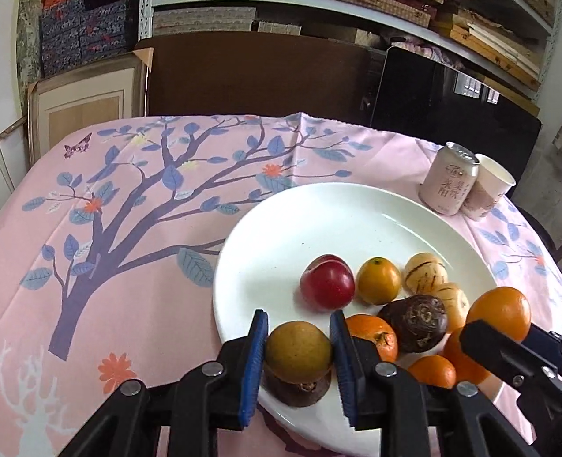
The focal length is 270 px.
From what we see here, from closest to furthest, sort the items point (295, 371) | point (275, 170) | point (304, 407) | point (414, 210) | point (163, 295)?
point (295, 371) < point (304, 407) < point (163, 295) < point (414, 210) < point (275, 170)

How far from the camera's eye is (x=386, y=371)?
0.070 meters

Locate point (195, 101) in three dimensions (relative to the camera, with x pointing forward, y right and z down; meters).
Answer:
(0.918, -0.329, -0.484)

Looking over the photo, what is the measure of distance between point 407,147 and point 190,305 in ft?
1.513

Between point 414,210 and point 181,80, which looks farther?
point 181,80

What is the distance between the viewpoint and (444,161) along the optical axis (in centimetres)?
29.5

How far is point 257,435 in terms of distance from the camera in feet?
0.430

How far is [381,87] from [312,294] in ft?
3.092

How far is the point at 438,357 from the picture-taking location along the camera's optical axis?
14.2 centimetres

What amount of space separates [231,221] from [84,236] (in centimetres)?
16.1

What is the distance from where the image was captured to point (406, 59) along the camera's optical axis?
2.523 ft

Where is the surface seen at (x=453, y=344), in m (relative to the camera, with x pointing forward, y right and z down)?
(0.149, 0.120, 0.079)

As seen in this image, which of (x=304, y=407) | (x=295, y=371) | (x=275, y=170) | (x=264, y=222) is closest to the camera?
(x=295, y=371)

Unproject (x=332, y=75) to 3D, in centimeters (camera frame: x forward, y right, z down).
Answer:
(89.4, 18.2, -57.8)

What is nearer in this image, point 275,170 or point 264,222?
point 264,222

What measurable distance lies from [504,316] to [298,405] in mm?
125

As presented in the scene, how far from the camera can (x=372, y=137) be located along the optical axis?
0.464m

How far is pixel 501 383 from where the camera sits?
4.89 inches

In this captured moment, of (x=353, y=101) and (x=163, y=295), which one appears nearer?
(x=163, y=295)

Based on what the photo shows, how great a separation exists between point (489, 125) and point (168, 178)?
4.174 ft

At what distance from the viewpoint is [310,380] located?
100 mm

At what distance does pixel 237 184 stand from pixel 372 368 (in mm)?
272

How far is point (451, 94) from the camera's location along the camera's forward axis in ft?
2.696
